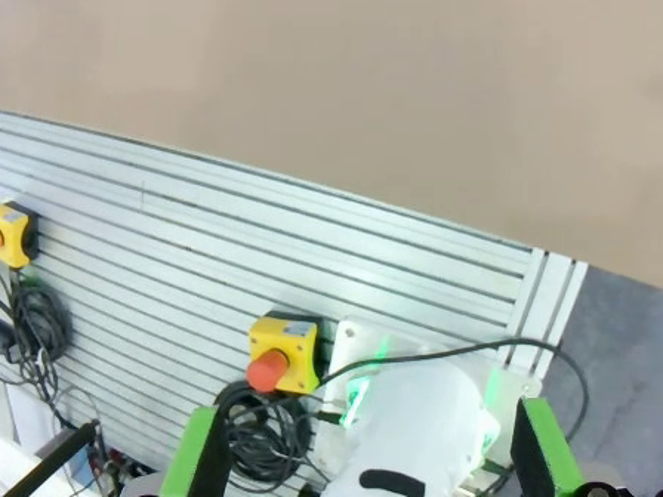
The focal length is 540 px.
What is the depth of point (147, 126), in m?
0.458
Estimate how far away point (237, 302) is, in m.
0.666
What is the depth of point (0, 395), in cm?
102.2
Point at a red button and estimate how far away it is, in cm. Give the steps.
Pixel: (265, 370)
Endpoints: (255, 388), (279, 350)
Apparent size = √((279 - 255)² + (388 - 350)²) = 45 px
True size ≈ 5.0 cm
Distance = focal length × true size / apparent size = 540 × 5.0 / 45 = 60.0 cm
